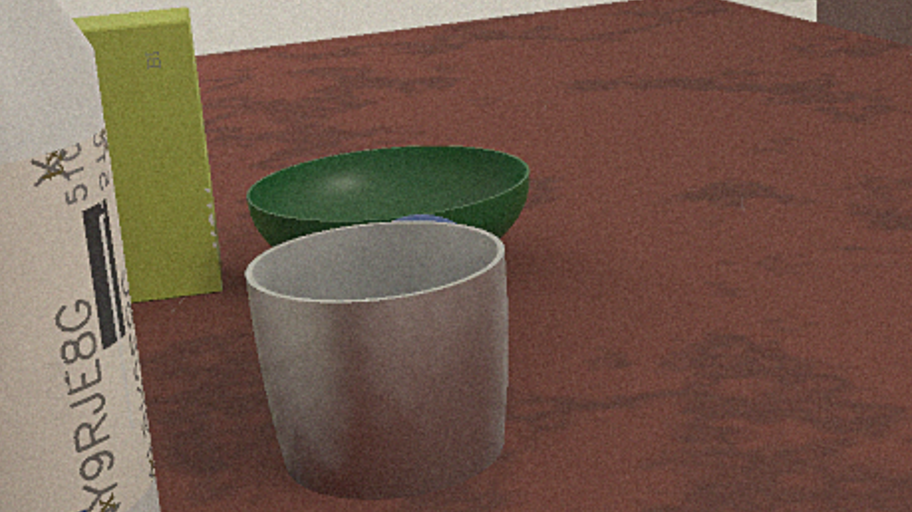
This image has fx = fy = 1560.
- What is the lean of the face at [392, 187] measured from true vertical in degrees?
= 34
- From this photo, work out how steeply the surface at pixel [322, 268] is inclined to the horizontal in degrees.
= 88
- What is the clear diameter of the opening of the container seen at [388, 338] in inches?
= 2.4
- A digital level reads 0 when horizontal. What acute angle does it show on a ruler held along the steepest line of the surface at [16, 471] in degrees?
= 90
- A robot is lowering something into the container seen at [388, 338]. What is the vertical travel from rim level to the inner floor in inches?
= 1.8
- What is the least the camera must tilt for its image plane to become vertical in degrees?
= 17
